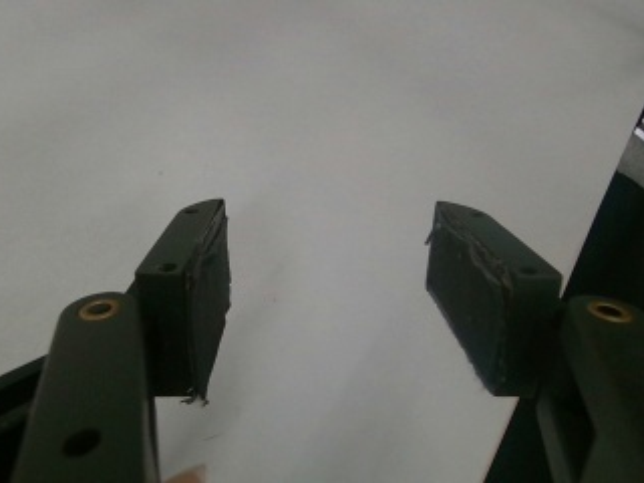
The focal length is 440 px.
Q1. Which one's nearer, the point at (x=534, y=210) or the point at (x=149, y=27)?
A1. The point at (x=149, y=27)

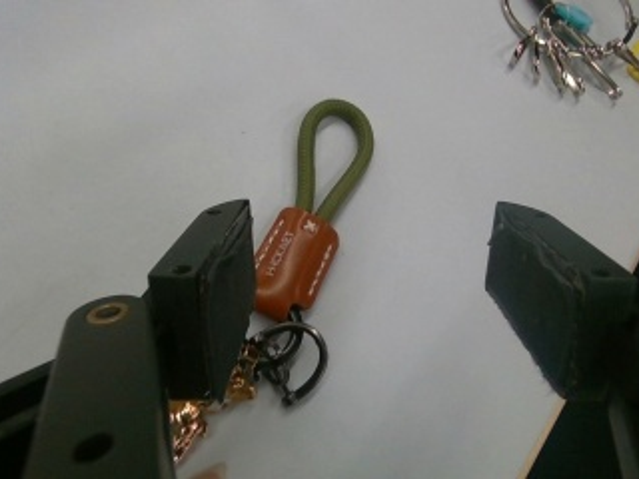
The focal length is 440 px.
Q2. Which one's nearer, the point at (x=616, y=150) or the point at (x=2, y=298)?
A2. The point at (x=2, y=298)

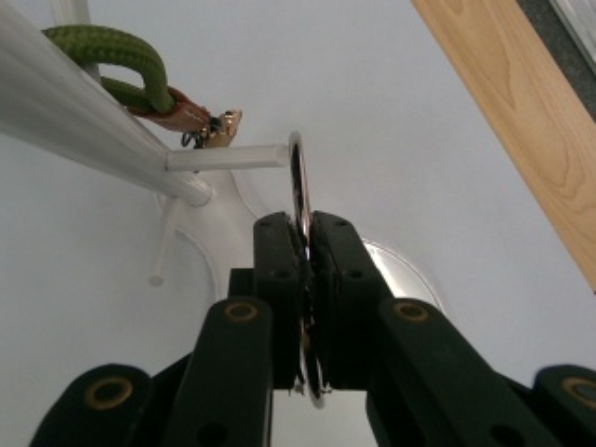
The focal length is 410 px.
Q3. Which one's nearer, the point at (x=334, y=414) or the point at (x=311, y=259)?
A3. The point at (x=311, y=259)

